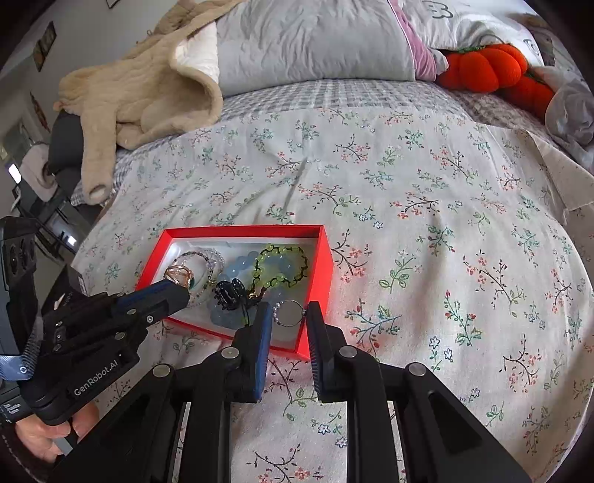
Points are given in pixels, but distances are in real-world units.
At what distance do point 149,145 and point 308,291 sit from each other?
2.337ft

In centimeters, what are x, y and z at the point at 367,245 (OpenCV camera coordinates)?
(7.3, -0.5, 21.0)

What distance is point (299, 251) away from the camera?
173 mm

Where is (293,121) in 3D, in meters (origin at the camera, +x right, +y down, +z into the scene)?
(0.005, -0.228, 0.356)

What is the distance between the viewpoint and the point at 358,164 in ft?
1.01

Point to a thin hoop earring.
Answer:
[289, 313]

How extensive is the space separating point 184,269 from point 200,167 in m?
0.31

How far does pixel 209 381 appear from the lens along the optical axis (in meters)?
0.06

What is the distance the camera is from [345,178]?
288 mm

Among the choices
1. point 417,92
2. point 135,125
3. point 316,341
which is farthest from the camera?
point 135,125

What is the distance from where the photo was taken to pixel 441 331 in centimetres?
14.2

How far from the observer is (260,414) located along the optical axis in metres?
0.14

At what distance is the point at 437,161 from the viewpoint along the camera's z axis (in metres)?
0.27

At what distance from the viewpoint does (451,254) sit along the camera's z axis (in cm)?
17.5

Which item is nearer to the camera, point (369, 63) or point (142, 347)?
point (142, 347)

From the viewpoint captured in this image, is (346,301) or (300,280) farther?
(346,301)

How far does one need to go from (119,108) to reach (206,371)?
109.0 cm

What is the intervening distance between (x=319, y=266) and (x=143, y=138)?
31.67 inches
